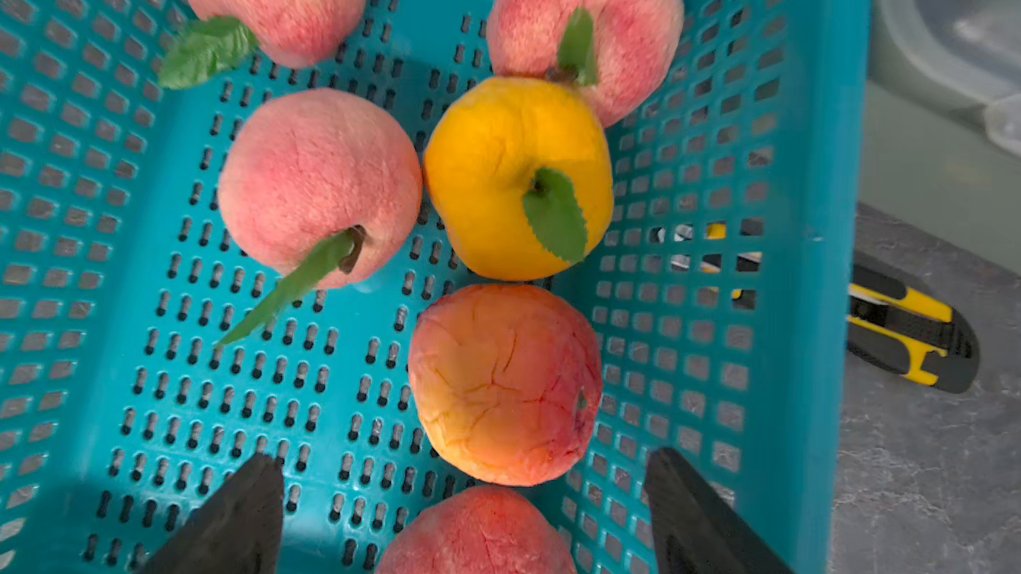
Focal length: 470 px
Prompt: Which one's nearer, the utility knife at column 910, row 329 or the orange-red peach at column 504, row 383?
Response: the orange-red peach

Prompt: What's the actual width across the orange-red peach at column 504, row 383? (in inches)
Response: approximately 2.8 inches

